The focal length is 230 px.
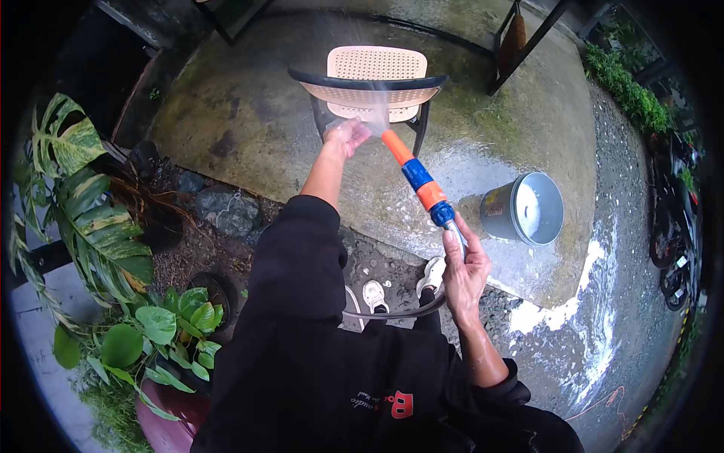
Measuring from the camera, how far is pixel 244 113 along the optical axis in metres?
1.20

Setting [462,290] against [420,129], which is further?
[420,129]

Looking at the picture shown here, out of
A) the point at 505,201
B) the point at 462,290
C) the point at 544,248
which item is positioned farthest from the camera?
the point at 544,248

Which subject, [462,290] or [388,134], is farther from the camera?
[388,134]

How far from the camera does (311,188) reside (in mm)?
302

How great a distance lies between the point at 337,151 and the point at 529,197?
1.04 m

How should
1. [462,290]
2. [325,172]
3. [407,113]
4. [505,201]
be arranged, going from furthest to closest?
1. [505,201]
2. [407,113]
3. [325,172]
4. [462,290]

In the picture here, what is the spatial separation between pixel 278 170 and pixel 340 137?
94.9 cm

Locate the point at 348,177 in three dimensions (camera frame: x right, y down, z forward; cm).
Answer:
(-6.6, -30.0, 115.1)

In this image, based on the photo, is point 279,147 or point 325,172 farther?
point 279,147

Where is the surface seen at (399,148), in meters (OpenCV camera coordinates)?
(0.056, -0.130, 0.321)

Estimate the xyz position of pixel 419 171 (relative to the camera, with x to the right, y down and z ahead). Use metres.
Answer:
(0.079, -0.090, 0.302)

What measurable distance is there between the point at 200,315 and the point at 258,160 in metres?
0.88

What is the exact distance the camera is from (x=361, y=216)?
1152mm

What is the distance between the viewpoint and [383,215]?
3.770ft

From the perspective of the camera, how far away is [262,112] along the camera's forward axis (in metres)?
1.18

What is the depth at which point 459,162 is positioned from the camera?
1.13 m

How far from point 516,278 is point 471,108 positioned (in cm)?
104.1

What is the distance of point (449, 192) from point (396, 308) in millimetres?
685

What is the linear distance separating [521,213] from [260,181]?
1392 mm

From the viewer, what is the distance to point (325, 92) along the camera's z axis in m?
0.52

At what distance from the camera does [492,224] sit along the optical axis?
1047 mm

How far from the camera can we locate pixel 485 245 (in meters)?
1.14
